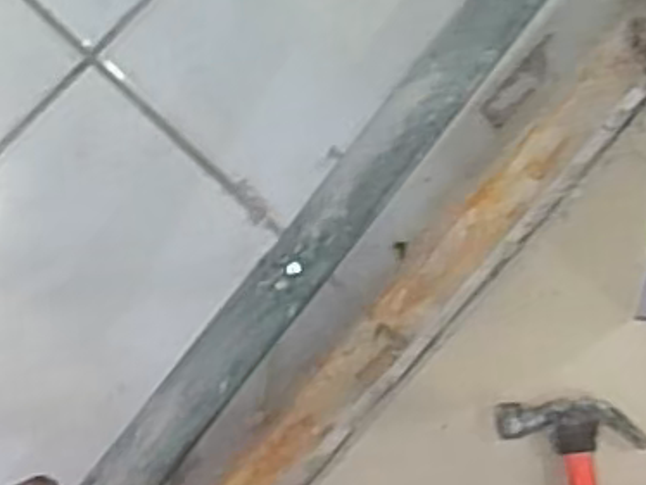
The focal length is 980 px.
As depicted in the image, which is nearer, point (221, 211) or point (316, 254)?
point (316, 254)

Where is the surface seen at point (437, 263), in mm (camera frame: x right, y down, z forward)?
(80, 15, 679)

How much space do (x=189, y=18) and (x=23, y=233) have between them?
0.19 meters

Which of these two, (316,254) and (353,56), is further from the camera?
(353,56)

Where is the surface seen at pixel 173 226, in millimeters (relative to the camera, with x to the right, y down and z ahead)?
(-103, -10, 672)

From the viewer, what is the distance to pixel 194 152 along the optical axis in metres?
0.68

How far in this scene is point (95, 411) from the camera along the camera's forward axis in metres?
0.65

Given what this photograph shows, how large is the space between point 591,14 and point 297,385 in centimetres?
34.2

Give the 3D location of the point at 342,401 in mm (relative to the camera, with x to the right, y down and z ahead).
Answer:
(14, 109, 665)

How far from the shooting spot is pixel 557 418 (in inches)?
25.05

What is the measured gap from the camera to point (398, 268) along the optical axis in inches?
26.72

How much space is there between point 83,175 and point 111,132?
0.116 feet

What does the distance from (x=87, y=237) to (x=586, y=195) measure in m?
0.34

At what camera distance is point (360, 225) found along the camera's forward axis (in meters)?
0.56

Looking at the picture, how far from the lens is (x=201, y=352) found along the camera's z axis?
557 mm

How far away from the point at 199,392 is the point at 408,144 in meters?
0.18

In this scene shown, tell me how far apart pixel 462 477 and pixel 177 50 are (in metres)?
0.35

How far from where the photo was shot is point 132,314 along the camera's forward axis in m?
0.66

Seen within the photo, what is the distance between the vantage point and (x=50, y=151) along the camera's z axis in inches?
26.33

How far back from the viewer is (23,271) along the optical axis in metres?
0.66

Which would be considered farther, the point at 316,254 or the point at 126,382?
the point at 126,382
